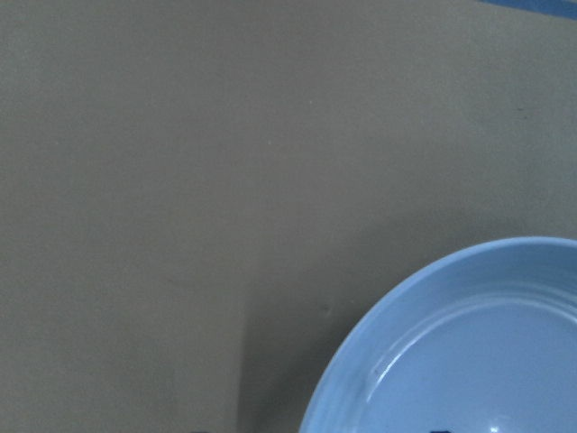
Guess how far point (172, 342) is from the lens. Report lengths in inches. Reply in plain English.
=> From the viewpoint of this photo, point (172, 342) is 6.4 inches away.
Could you tell me how far apart point (333, 137) and point (85, 151) really are? Report lengths in inches. Reply in plain English.
=> The distance from point (333, 137) to point (85, 151) is 4.0 inches.
Checking: how far is point (552, 409) from my camera right now? Report lengths in inches. Reply in plain English.
=> Point (552, 409) has a depth from the camera of 6.8 inches.
What's the as-the-crow-flies distance from point (552, 409) to point (147, 20)? Report lengths in inches. Reply in plain English.
=> Point (552, 409) and point (147, 20) sit about 9.3 inches from each other.
